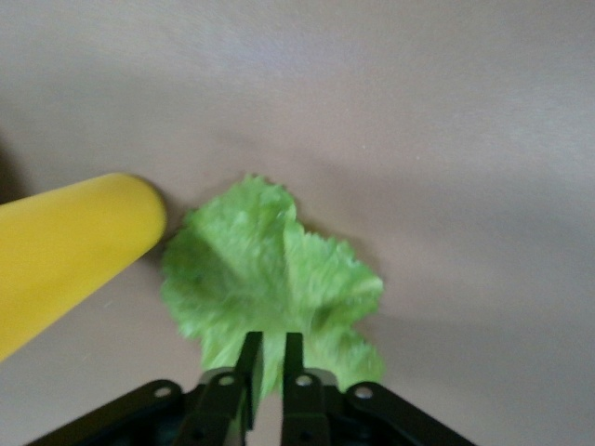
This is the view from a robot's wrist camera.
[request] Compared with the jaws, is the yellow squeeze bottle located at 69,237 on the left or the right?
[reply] left
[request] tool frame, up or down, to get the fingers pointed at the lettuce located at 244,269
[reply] up
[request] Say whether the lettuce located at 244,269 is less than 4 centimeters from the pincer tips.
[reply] no
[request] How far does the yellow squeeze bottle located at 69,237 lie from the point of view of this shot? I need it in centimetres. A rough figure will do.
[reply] roughly 13 centimeters
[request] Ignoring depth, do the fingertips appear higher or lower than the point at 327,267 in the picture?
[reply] lower
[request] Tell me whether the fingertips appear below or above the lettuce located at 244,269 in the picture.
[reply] below
